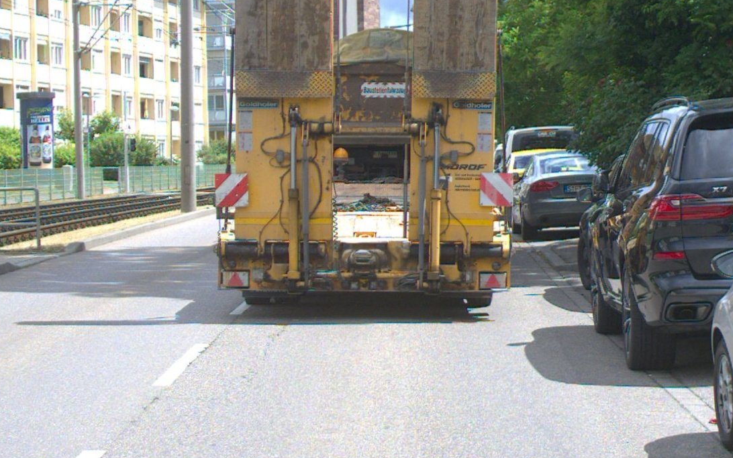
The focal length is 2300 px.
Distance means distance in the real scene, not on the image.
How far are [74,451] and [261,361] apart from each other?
15.5ft

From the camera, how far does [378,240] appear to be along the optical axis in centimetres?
1973

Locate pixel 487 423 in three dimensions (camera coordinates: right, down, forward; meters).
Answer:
(0.67, 1.07, 12.80)

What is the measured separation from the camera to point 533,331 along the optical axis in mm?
18894

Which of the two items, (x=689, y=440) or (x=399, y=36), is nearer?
(x=689, y=440)

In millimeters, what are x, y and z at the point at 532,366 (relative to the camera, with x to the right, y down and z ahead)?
(1152, 947, 15974)

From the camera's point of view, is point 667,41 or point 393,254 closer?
point 393,254

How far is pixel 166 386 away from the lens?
14.7 metres

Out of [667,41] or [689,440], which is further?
[667,41]

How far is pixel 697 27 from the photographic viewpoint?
96.0ft

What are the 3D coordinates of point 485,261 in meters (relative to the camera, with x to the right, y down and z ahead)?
(1.01, 0.28, 19.52)

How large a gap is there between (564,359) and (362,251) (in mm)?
3471

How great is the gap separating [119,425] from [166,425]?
292mm

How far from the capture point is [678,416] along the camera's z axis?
12930 mm

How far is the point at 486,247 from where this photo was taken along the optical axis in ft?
63.6

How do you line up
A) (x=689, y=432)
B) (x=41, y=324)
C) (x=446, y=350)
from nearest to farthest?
(x=689, y=432) → (x=446, y=350) → (x=41, y=324)

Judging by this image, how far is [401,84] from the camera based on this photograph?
30.4 meters

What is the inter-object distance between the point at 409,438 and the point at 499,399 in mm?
2036

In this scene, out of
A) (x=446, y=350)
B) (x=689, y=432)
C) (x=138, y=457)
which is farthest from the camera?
(x=446, y=350)

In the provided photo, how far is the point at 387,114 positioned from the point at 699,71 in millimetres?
4382

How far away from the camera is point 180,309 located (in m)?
21.1

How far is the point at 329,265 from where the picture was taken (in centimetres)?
1954

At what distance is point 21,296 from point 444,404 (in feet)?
32.5
